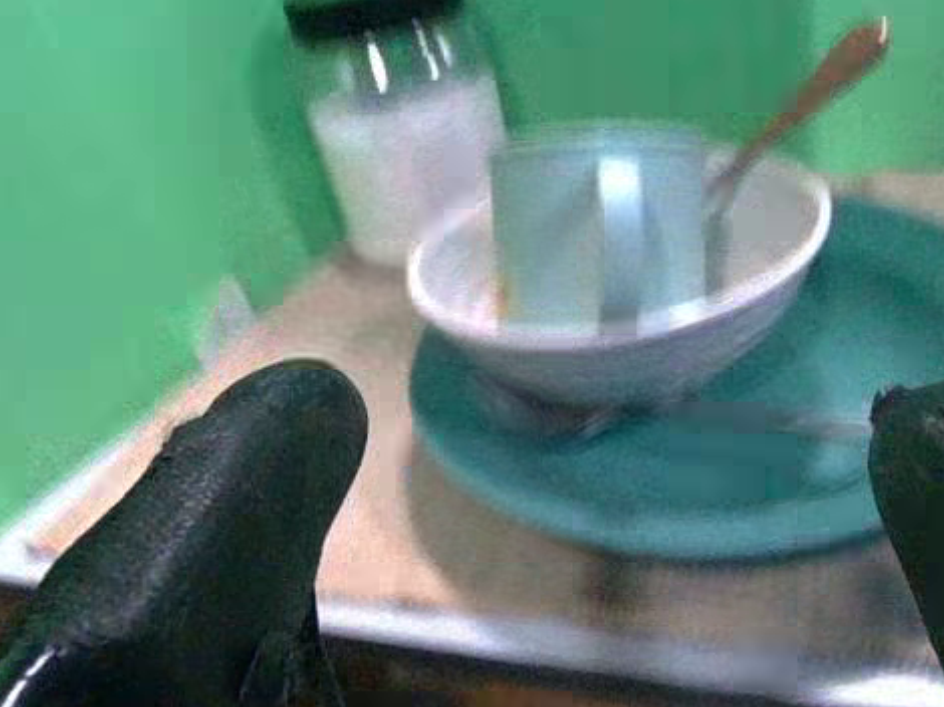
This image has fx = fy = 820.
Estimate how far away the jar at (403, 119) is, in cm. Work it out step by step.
Physical span ≈ 10.1 cm
Opposite edges: (315, 139), (497, 98)
Span in pixels = sqrt((497 - 315)^2 + (139 - 98)^2) = 187 px
Distance = focal length * physical span / span in pixels = 820 * 10.1 / 187 = 44.3 cm
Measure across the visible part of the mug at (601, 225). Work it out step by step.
Physical span ≈ 6.8 cm
Opposite edges: (495, 229), (707, 222)
Span in pixels = sqrt((707 - 495)^2 + (229 - 222)^2) = 212 px
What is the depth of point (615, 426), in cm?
28.5
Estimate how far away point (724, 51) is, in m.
0.437
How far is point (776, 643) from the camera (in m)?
0.222
